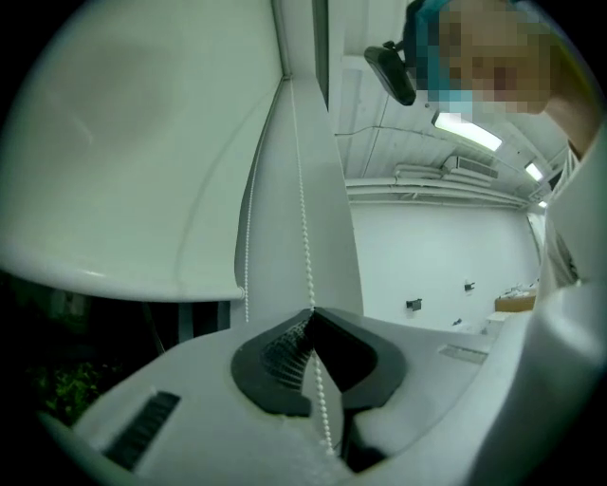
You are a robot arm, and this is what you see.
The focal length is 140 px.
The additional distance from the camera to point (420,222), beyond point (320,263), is 150.0 centimetres.
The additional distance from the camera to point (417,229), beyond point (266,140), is 136.0 centimetres.
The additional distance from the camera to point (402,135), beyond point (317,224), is 91.8 centimetres.
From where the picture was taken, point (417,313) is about 138.0 centimetres away.
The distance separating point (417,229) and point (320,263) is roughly 215.5 centimetres.
